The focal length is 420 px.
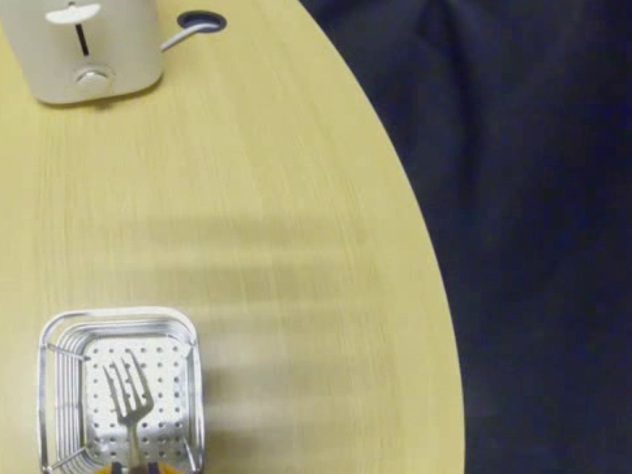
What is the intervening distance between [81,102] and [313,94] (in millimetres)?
226

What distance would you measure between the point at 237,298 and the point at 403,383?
0.15 m

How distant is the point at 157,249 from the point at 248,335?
9.9cm

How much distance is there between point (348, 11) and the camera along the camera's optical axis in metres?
0.67

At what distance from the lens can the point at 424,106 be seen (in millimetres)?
781

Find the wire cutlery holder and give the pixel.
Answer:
(166, 373)

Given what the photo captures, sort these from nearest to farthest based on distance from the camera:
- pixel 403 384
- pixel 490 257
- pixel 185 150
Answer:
pixel 403 384 < pixel 185 150 < pixel 490 257

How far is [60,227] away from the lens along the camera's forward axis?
276 mm

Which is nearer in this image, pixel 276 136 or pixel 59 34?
pixel 59 34

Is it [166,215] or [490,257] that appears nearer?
[166,215]

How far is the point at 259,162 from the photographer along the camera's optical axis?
35.4 cm

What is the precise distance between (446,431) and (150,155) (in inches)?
14.09

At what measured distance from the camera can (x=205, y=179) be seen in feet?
1.09

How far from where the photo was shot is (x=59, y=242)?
0.887ft

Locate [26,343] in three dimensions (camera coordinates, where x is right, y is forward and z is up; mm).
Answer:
(-196, 230, -84)

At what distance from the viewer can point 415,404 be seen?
303 mm

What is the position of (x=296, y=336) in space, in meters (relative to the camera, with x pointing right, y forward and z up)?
(-0.012, 0.297, -0.081)

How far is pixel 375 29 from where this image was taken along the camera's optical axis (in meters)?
0.71
